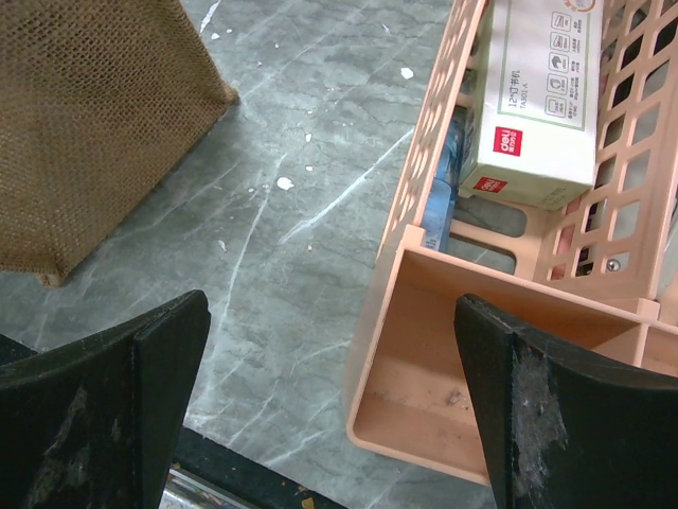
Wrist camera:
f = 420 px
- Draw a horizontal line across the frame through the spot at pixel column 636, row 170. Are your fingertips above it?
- No.
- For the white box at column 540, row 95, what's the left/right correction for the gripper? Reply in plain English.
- The left/right gap between the gripper fingers and the white box at column 540, row 95 measures 93 mm to the right.
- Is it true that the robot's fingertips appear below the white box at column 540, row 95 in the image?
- Yes.
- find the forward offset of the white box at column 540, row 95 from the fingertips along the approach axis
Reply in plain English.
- Counting only the direction the gripper points, the white box at column 540, row 95 is ahead of the jaw tips by 95 mm.
